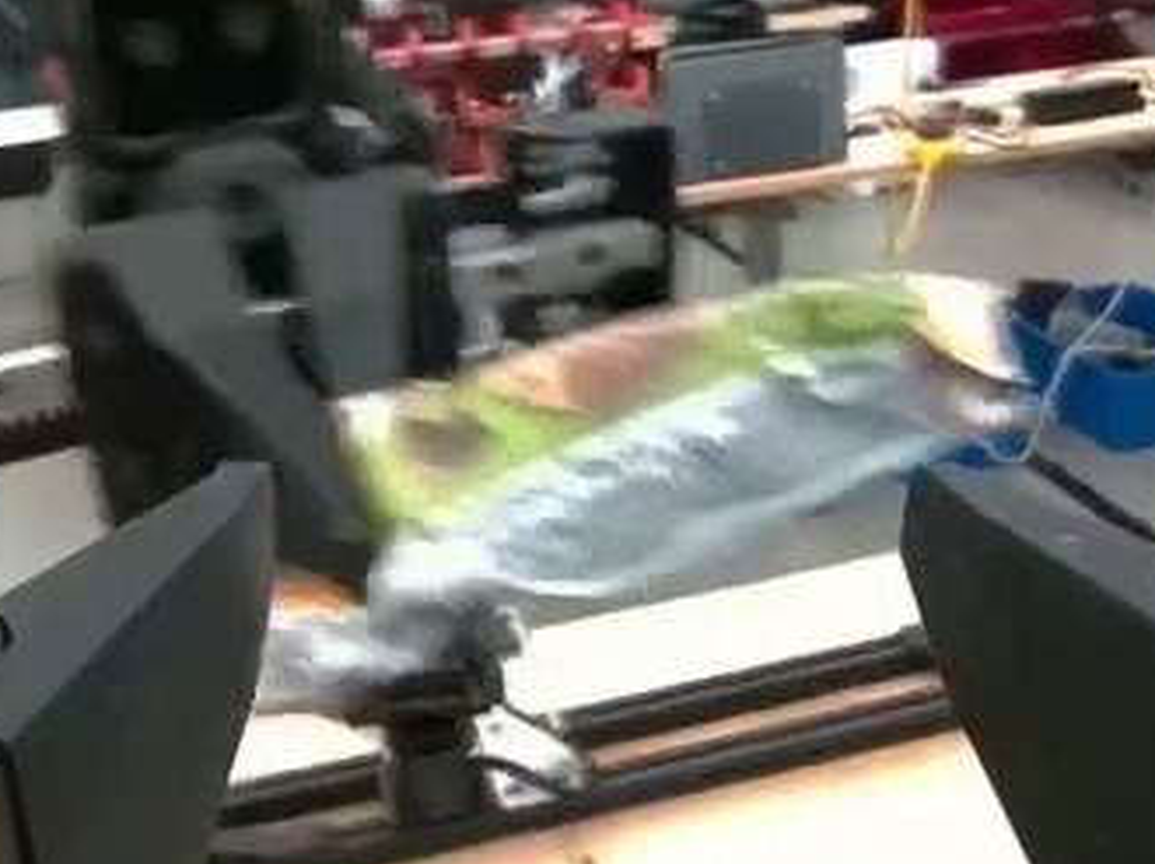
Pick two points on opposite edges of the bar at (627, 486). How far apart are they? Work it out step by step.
True size ≈ 3.2 cm
Endpoints: (560, 340), (669, 579)
Apparent size = √((669 - 560)² + (579 - 340)²) = 263 px
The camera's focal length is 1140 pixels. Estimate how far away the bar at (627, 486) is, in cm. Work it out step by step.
Depth = focal length × true size / apparent size = 1140 × 3.2 / 263 = 13.9 cm
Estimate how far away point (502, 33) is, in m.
2.137
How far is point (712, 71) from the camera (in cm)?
216.7
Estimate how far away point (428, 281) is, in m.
0.204
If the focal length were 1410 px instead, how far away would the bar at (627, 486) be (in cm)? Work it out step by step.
Depth = focal length × true size / apparent size = 1410 × 3.2 / 263 = 17.2 cm
